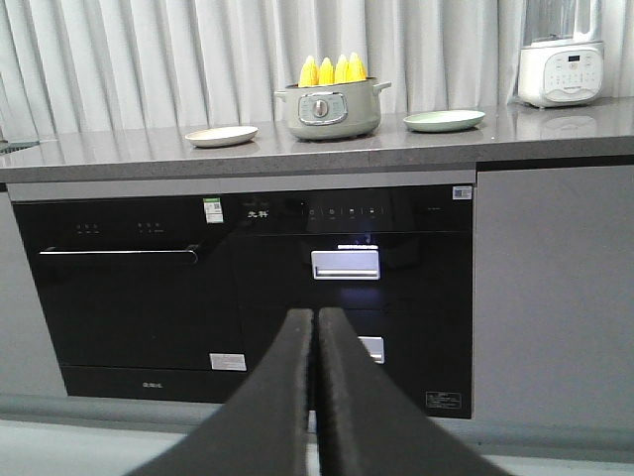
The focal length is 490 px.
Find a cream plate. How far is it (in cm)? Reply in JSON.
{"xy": [461, 123], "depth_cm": 115.1}
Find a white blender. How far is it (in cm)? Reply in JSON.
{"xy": [562, 50], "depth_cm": 130.8}
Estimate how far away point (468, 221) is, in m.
1.09
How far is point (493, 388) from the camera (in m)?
1.23
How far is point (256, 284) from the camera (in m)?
1.26
